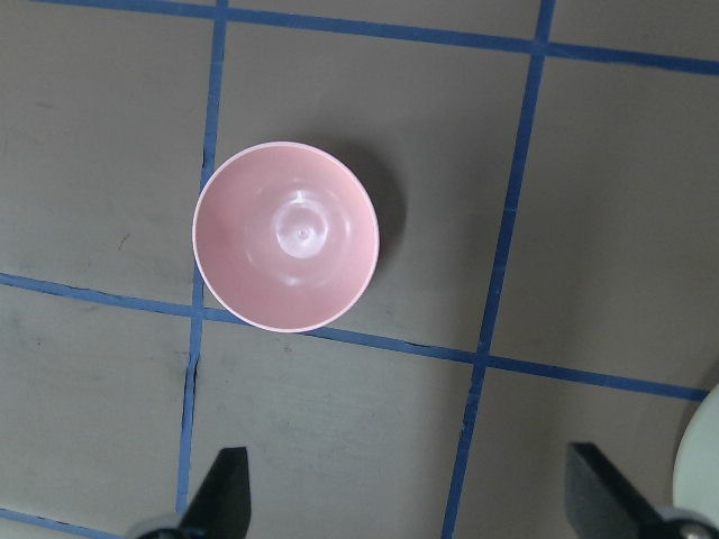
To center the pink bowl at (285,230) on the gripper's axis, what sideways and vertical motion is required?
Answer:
left 0.074 metres, up 0.063 metres
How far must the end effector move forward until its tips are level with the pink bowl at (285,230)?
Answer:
0.262 metres
